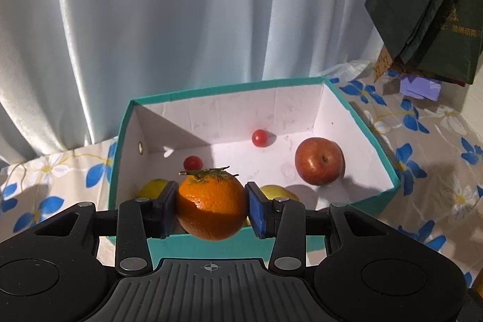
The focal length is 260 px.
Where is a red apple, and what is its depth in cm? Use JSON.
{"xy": [319, 158], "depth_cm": 31.8}
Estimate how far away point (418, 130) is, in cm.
38.8
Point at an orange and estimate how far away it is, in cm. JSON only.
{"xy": [212, 208], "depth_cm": 11.9}
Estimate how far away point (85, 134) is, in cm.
42.9
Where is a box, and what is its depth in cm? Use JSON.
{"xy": [210, 124], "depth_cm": 39.3}
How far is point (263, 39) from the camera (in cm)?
46.0
